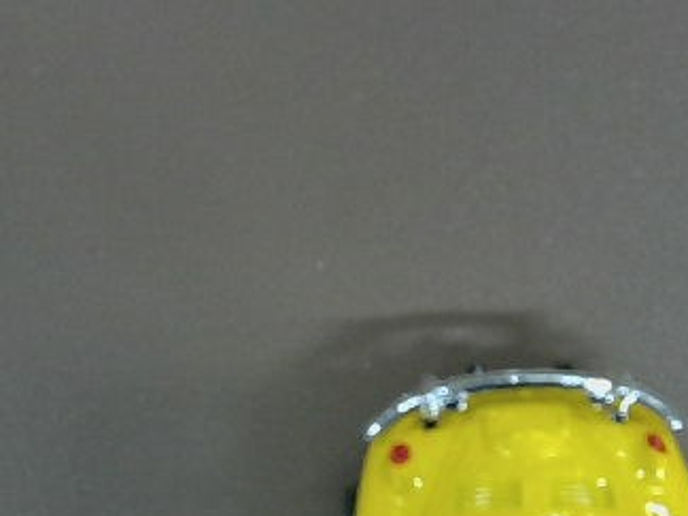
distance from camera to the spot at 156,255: 0.142 m
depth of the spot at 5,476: 0.148 m
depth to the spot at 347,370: 0.143 m
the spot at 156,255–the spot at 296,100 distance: 0.030 m
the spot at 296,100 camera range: 0.138 m
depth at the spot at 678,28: 0.133 m
